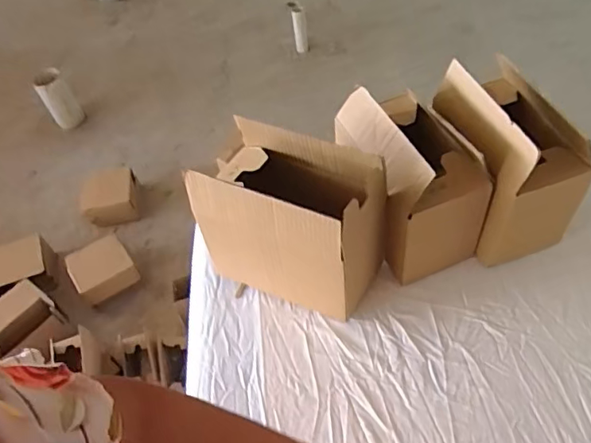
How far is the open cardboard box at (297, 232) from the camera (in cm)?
73.0
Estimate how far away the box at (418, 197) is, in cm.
78.2
